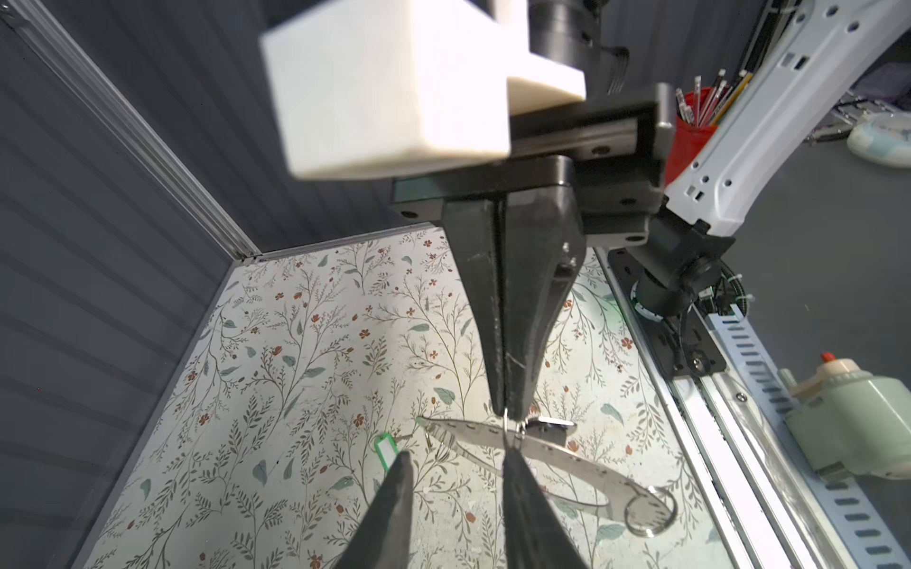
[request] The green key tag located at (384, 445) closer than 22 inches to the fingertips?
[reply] yes
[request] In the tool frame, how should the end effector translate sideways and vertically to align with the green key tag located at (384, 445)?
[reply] 3.3 inches left / 10.0 inches down
